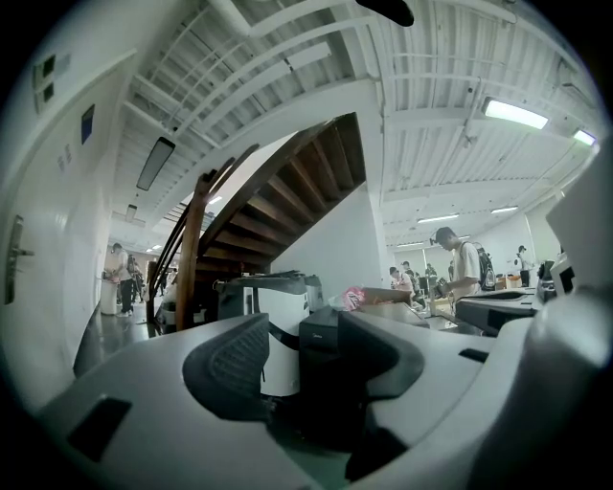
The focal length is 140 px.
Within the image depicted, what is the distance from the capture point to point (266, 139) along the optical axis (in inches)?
53.07

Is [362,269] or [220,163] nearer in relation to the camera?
[220,163]

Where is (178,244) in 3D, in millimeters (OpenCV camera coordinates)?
(-1946, 60, 1787)

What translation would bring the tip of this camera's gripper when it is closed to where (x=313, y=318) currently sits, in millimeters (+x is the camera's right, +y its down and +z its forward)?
(33, 405, 684)

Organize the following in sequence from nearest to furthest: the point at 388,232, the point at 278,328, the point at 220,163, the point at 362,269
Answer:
the point at 278,328 → the point at 220,163 → the point at 362,269 → the point at 388,232

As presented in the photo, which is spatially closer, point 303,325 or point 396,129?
point 303,325

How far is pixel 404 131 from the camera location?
1427mm

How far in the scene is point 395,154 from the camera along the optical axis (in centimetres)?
183.6

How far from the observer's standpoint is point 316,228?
2.498 m

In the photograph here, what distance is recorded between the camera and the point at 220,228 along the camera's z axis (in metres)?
1.440

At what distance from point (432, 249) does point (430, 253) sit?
0.163 meters

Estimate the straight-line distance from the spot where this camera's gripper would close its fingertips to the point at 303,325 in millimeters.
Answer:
745

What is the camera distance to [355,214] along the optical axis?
2.328 m

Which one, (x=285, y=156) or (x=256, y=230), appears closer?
(x=285, y=156)

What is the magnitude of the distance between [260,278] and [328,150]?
1.584 metres

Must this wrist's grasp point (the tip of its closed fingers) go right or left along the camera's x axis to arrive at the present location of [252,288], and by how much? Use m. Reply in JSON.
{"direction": "left", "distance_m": 0.413}

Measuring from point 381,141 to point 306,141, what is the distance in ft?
2.902

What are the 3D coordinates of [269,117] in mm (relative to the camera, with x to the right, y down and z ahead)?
(-349, -1167, 1102)

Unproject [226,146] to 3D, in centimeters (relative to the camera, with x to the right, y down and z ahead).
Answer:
(-91.4, -107.2, 136.3)

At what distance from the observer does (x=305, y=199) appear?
2039mm

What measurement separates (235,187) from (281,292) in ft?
4.400

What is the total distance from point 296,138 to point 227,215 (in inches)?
41.93

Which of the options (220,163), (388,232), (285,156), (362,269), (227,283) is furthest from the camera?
(388,232)

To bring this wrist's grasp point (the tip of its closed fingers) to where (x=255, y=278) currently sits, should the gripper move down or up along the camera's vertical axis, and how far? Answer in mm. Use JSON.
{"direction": "down", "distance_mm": 249}

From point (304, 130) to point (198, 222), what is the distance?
1633 millimetres

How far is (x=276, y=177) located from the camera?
148.3cm

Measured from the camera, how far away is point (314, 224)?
2.518 metres
